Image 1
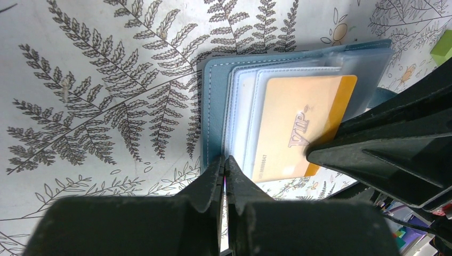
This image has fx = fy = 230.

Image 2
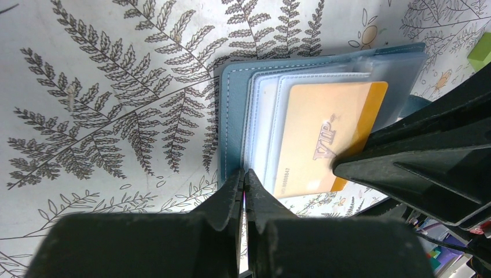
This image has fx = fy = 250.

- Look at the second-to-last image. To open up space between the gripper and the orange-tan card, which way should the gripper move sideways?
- left
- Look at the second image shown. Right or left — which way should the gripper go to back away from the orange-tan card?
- left
